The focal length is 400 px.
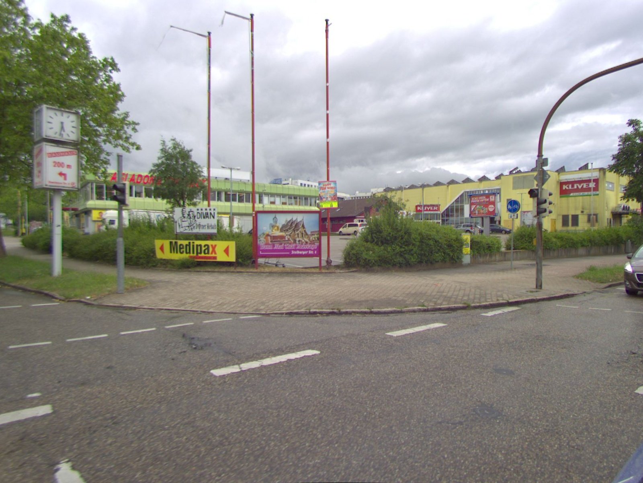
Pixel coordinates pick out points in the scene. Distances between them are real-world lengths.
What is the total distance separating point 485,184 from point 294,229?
71.0 m

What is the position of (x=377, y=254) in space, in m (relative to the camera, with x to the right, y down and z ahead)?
(2.18, 0.48, 15.43)

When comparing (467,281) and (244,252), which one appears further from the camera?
(244,252)

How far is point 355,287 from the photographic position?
11277 mm

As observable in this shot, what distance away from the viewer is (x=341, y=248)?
15743 millimetres

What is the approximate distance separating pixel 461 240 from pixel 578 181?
57.1 meters

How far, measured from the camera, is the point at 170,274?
13889mm

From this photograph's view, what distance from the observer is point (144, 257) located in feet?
51.9

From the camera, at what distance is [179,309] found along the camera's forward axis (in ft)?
29.3

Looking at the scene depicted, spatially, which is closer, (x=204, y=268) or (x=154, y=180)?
(x=204, y=268)

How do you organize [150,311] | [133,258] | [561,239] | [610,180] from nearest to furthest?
[150,311] < [133,258] < [561,239] < [610,180]

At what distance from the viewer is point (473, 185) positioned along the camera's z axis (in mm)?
77648

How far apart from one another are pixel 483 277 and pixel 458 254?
4.18m

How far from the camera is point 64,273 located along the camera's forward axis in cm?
1373

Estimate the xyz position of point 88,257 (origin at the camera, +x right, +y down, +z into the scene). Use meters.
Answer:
(-10.94, 0.72, 19.40)

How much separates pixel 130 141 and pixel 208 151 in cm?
790

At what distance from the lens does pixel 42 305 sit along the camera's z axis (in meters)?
9.35

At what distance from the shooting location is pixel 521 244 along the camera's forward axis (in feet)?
77.8

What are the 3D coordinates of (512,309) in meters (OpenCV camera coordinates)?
(4.33, 1.48, 8.85)

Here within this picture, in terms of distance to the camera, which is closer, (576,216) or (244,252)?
(244,252)

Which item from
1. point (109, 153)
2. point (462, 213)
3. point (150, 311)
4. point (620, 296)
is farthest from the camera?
point (462, 213)

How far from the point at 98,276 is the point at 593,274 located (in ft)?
56.7

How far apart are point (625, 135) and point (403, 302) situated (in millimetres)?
16849
